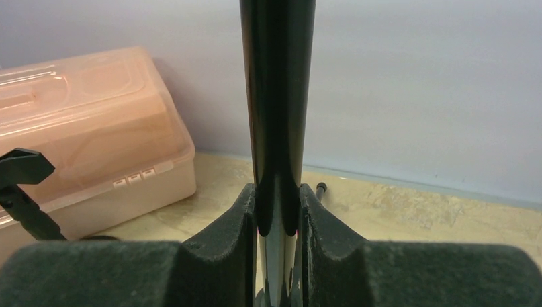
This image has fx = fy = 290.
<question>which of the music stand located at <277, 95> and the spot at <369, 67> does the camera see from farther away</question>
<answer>spot at <369, 67></answer>
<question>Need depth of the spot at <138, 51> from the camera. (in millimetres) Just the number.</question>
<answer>484</answer>
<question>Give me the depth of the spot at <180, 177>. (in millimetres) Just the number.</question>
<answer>468</answer>
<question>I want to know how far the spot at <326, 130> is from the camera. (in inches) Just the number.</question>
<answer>21.3</answer>
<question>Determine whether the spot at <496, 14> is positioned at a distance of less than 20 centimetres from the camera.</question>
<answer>No.</answer>
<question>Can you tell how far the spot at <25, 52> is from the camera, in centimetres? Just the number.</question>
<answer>60.3</answer>
